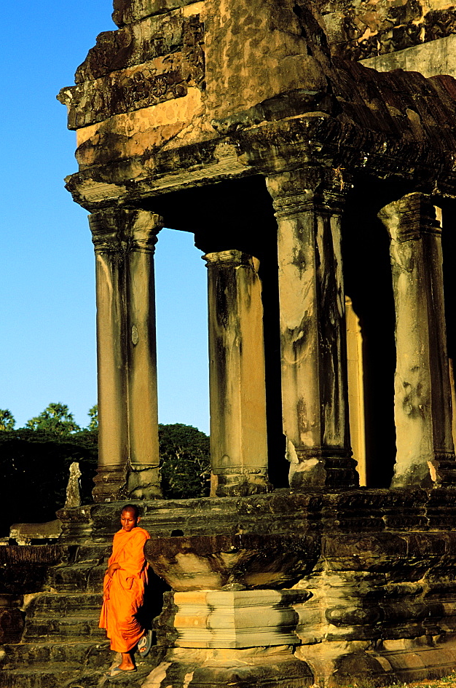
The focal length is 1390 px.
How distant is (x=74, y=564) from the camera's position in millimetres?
15505

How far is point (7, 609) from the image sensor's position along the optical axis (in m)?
15.0

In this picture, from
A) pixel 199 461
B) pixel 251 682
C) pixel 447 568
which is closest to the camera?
pixel 251 682

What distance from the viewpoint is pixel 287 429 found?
14.8 meters

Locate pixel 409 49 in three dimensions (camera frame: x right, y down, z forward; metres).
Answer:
(2.48, -4.03, 18.97)

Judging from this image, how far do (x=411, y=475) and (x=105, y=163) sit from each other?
5.16 m

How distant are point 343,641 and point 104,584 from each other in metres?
2.44

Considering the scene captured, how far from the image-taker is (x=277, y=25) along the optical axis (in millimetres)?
15074

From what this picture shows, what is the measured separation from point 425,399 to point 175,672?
15.6 ft

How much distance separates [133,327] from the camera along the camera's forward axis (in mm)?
16436

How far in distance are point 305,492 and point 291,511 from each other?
25 centimetres

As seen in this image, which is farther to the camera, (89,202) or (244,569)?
(89,202)

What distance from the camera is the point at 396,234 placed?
649 inches

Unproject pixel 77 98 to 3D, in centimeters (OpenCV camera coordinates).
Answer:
(-184, -300, 1696)

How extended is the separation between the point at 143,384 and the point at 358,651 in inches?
174

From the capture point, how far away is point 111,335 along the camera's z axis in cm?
1651

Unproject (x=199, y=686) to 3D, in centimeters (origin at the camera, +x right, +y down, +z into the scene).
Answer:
(-26, 314, 1268)

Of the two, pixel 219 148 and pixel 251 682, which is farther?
pixel 219 148

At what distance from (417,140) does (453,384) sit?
508 centimetres

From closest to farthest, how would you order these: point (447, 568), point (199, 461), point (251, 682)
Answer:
point (251, 682)
point (447, 568)
point (199, 461)

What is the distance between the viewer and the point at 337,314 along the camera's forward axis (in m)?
15.0

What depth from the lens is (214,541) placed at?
42.1 ft

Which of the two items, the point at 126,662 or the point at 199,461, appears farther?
the point at 199,461
